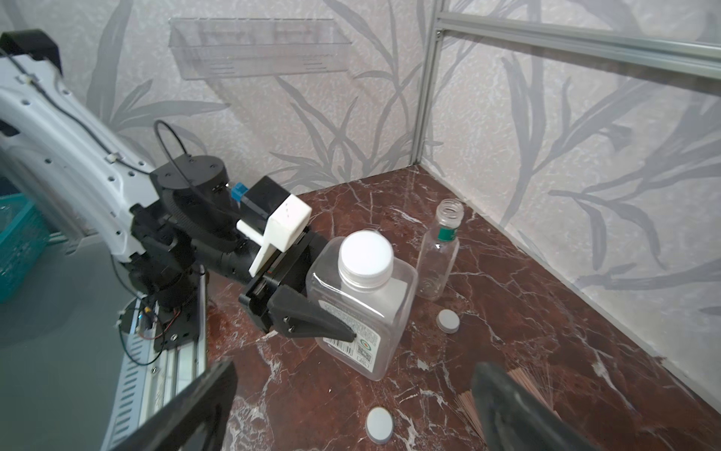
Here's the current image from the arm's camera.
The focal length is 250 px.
Measure the width of the white cap from the image. Report lengths in inches. Around 1.5 inches
please estimate depth for the white cap
Report lengths in inches. Around 6.9 inches
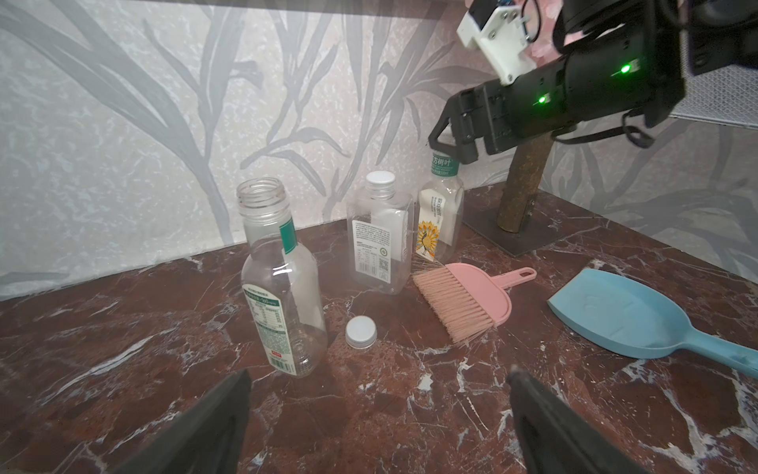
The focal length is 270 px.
Measure the width of the loose white cap from the image. Report lengths in inches. Around 1.6 inches
please estimate depth for the squarer bottle @ <379, 246>
Report lengths in inches. Around 14.4 inches
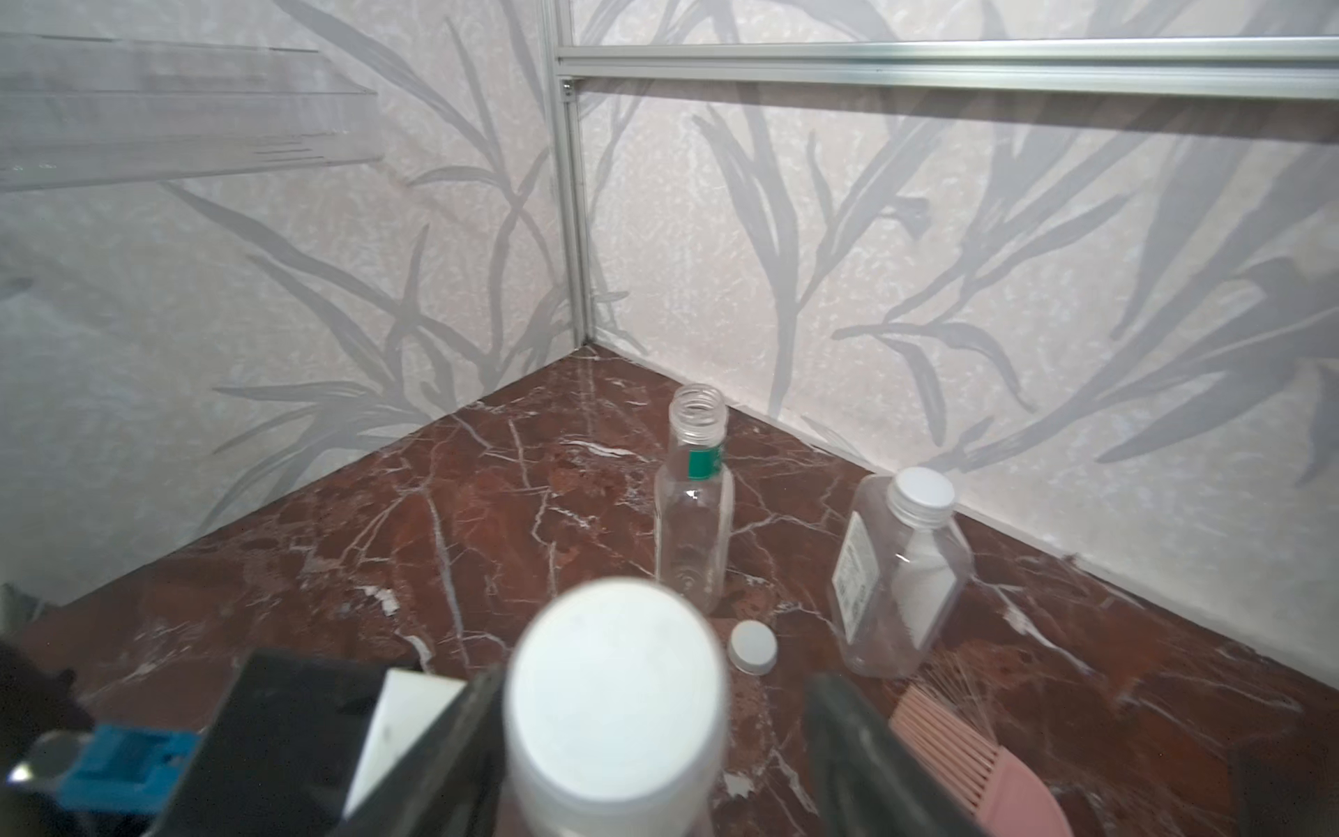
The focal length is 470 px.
please estimate depth for the loose cap @ <752, 647>
Report lengths in inches. Around 15.6 inches
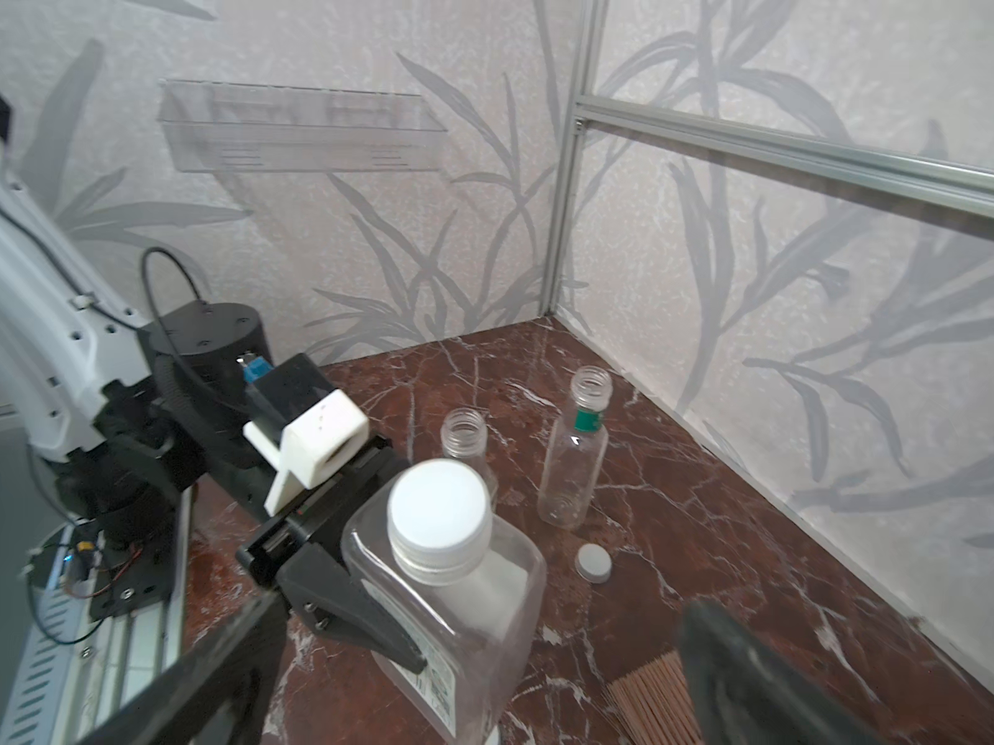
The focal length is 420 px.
please estimate depth for the white cap
Report lengths in inches. Around 6.1 inches
